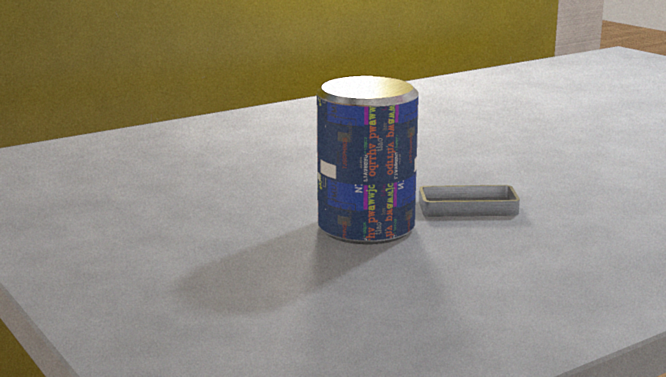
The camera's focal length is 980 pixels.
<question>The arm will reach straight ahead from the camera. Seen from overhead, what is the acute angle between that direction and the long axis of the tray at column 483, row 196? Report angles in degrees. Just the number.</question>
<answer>89</answer>
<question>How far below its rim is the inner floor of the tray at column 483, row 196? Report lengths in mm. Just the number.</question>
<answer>10</answer>
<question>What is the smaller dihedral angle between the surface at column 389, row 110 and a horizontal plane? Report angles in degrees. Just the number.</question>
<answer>90</answer>
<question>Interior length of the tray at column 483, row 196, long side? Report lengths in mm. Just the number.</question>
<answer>71</answer>
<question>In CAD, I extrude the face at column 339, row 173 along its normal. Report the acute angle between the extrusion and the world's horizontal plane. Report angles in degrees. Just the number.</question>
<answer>0</answer>
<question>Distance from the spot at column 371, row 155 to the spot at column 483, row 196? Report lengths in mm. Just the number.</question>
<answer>152</answer>
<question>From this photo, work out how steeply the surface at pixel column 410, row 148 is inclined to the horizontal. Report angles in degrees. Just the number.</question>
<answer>90</answer>
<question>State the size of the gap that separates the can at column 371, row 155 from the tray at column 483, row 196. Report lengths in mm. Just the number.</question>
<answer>16</answer>
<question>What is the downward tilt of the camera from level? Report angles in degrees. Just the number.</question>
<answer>19</answer>
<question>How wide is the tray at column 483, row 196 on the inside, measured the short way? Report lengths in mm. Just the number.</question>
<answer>34</answer>
